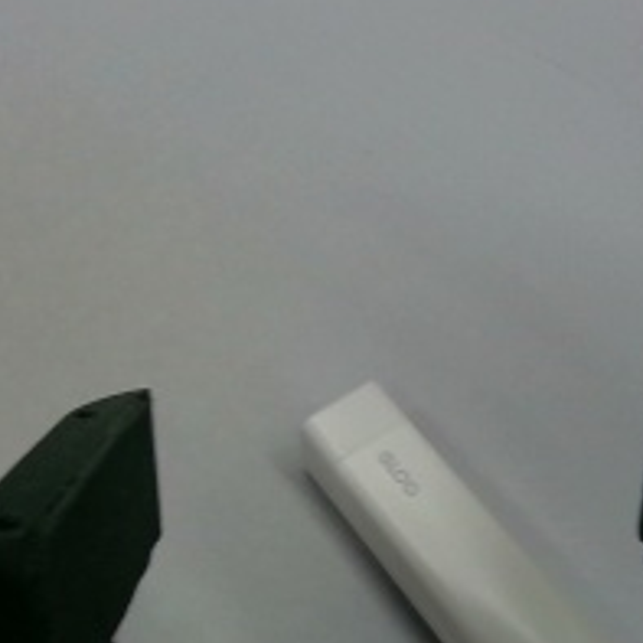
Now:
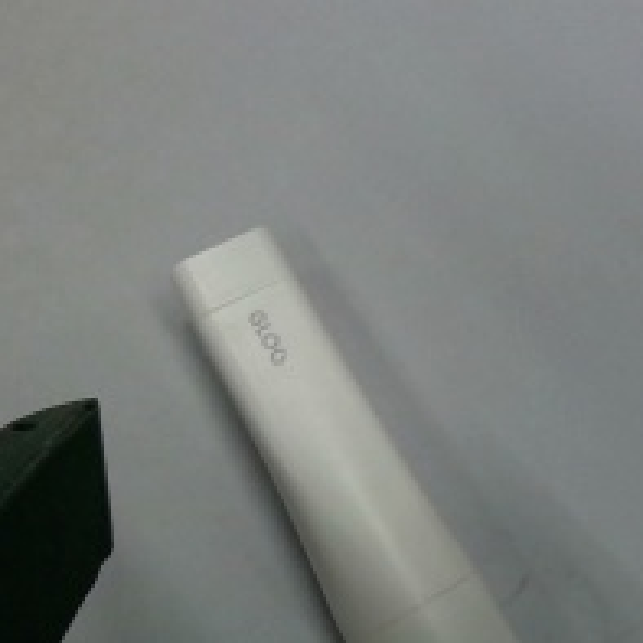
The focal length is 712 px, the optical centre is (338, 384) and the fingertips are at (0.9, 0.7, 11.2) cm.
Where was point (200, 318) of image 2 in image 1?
[332, 463]
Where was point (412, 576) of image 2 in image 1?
out of view
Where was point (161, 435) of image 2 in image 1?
[299, 576]
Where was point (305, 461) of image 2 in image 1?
[448, 583]
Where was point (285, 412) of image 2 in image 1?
[425, 538]
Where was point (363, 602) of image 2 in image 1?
out of view
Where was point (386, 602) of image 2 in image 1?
out of view
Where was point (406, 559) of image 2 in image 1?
out of view
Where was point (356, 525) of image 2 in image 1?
[511, 634]
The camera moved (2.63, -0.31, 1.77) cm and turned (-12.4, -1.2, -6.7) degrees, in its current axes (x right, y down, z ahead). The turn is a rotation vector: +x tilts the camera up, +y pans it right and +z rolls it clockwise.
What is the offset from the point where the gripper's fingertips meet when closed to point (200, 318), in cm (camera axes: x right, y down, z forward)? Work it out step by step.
Match in image 1: (332, 463)
Lens distortion: small
Corrected for the turn = (332, 463) rotated by (12.4, 1.2, 6.7) degrees = (347, 308)
Parallax in x = 347 − 200 = 147 px
Pixels from centre = 347 − 338 = 9 px
Depth = (focal length × move right − pixels from centre × move ahead) ÷ parallax = (712 × 2.63 − 9 × 1.77) ÷ 147 = (1872.56 − 15.93) ÷ 147 = 1856.63 ÷ 147 = 12.6 cm
Right of the camera = (x − centre x) × depth ÷ focal length = (200 − 338) × 12.6 ÷ 712 = -2.4 cm
Down from the camera = (y − centre y) × depth ÷ focal length = (318 − 384) × 12.6 ÷ 712 = -1.2 cm
From the fingertips = (right, down, depth) − fingertips = (-2.4, -1.2, 12.6) − (0.9, 0.7, 11.2) = (-3.3, -1.9, 1.4) cm
Would closing now pinch that exact spot? no
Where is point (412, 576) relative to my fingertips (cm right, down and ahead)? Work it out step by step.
Match in image 1: out of view, so can't triangulate
Depth by eye ≈ 12.0 cm
Right of the camera = (x − centre x) × depth ÷ focal length = (412 − 338) × 12.0 ÷ 712 = 1.2 cm
Down from the camera = (y − centre y) × depth ÷ focal length = (576 − 384) × 12.0 ÷ 712 = 3.2 cm
From the fingertips = (right, down, depth) − fingertips = (1.2, 3.2, 12.0) − (0.9, 0.7, 11.2) = (0.3, 2.5, 0.8) cm
Would closing now pinch that exact spot? no
